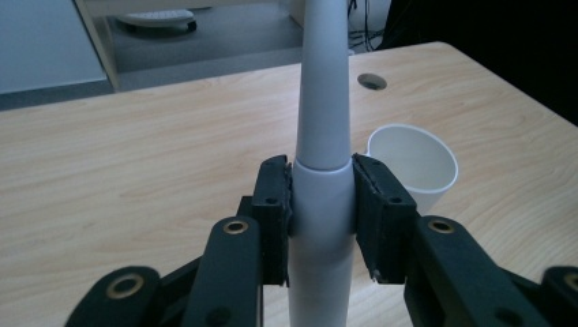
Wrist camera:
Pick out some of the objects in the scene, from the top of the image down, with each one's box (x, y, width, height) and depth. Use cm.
white office chair base: [117, 10, 79, 21], 169.4 cm
white cup: [367, 124, 91, 91], 27.9 cm

